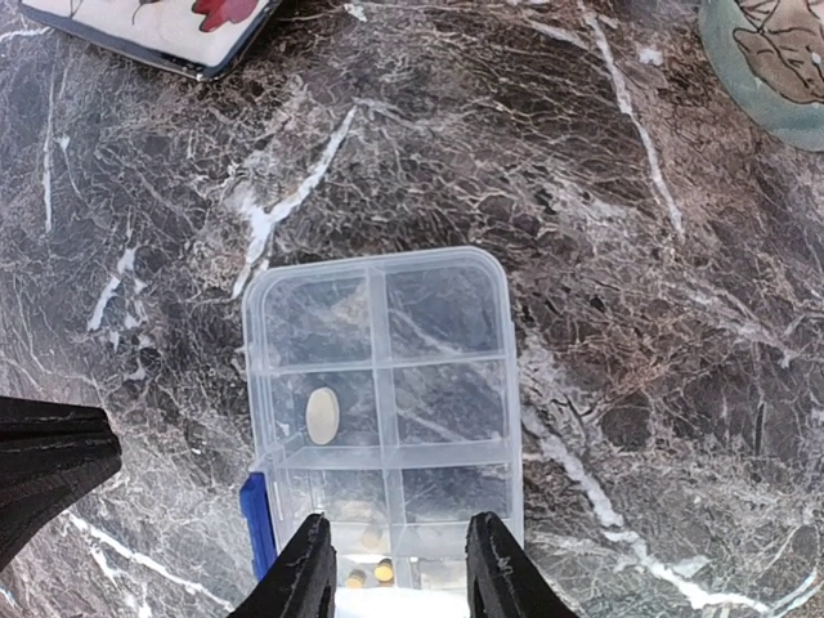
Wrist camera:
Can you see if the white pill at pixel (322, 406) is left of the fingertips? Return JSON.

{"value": true}

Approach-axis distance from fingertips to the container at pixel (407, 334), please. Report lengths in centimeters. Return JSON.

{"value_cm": 4.5}

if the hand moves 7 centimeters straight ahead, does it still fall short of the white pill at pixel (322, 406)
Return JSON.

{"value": false}

